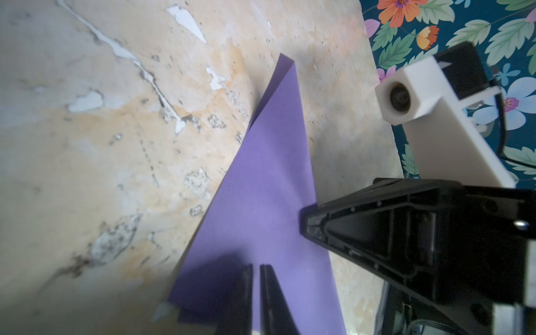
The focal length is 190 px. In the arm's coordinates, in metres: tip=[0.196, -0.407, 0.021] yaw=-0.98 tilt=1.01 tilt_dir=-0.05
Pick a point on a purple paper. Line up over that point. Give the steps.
Purple paper: at (248, 232)
Where the gripper would land: (251, 271)
Gap right in the image ≈ -0.002 m
Gap up in the image ≈ 0.019 m
Image right, in the arm's axes = (cos(yaw), sin(yaw)) = (cos(-0.98), sin(-0.98)) = (0.557, -0.830)
Image up, in the arm's axes = (-sin(yaw), cos(yaw)) = (0.830, 0.557)
Move = gap right × image right + gap up × image up = -0.002 × (0.557, -0.830) + 0.019 × (0.830, 0.557) = (0.015, 0.012) m
New position = tip + move = (0.196, -0.407) + (0.015, 0.012) = (0.211, -0.395) m
Distance to move = √(0.015² + 0.012²) = 0.019 m
Lined up before the move (within 0.02 m)? 0.019 < 0.02, so yes
